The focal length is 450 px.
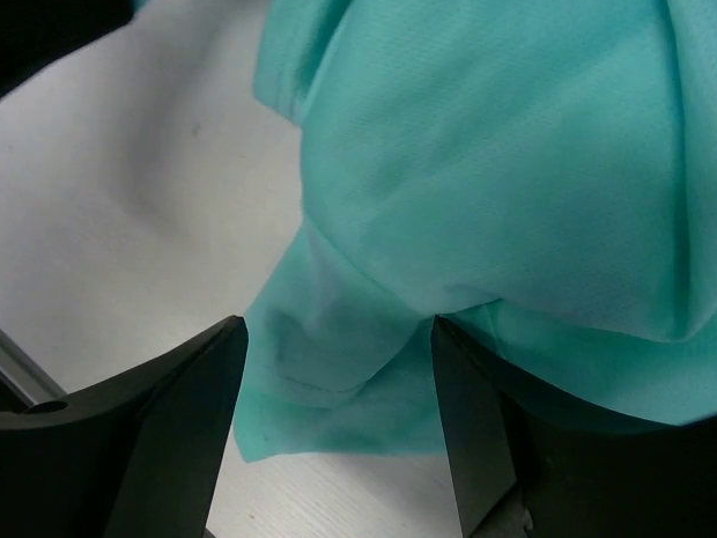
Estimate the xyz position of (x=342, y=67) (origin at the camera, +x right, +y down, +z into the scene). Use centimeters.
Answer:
(-0.4, -5.2, 11.8)

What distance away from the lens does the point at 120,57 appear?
0.201 m

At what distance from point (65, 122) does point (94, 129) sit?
2.3cm

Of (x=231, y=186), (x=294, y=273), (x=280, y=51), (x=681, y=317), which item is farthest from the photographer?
(x=231, y=186)

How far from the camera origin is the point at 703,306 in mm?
102

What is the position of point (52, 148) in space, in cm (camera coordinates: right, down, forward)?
(-16.1, -6.3, 23.7)

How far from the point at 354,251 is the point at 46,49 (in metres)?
0.102

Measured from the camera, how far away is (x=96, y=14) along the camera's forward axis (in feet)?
0.418

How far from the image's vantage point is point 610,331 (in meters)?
0.121

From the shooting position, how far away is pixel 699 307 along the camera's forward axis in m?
0.102

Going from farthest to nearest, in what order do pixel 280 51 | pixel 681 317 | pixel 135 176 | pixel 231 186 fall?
pixel 135 176, pixel 231 186, pixel 280 51, pixel 681 317

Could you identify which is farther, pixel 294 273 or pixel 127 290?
pixel 127 290

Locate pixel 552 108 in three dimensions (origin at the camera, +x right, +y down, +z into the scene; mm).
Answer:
(45, -37, 104)

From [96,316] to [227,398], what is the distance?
16.7 cm

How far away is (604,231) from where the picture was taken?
106 millimetres

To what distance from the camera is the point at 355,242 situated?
129 millimetres

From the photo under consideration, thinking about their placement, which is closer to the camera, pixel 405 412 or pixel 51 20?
pixel 51 20

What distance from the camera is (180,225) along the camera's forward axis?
206mm

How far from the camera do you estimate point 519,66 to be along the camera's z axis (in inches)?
4.04

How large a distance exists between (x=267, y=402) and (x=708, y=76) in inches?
6.81

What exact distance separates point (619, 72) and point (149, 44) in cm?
17.9

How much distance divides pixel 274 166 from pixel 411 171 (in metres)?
0.076

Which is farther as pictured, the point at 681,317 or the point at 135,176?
the point at 135,176
